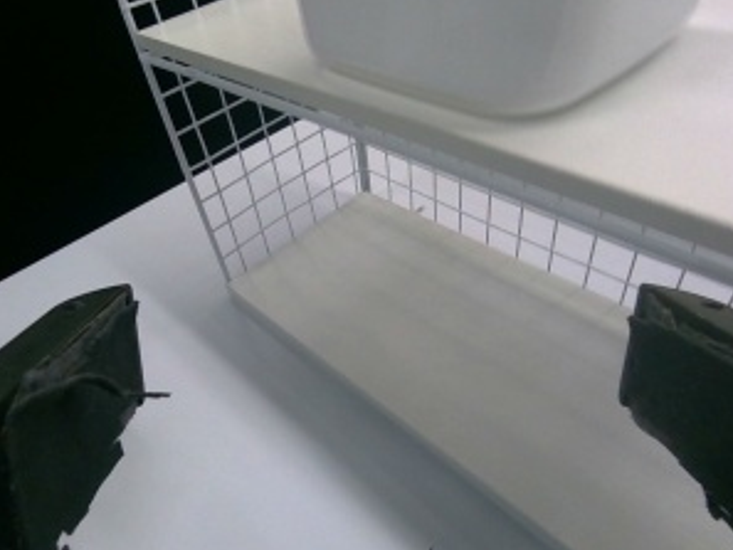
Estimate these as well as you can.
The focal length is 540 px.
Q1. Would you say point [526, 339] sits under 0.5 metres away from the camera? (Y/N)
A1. Y

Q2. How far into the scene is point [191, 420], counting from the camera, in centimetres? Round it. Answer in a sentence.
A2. From the lens, point [191, 420] is about 34 centimetres away.

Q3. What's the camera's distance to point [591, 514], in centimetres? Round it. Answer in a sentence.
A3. The depth of point [591, 514] is 26 centimetres.

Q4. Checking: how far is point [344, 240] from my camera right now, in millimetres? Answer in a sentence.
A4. Point [344, 240] has a depth from the camera of 428 millimetres.

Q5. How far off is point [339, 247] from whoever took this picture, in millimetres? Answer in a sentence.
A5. The camera is separated from point [339, 247] by 422 millimetres.

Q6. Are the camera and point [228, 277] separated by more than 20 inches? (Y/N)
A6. N

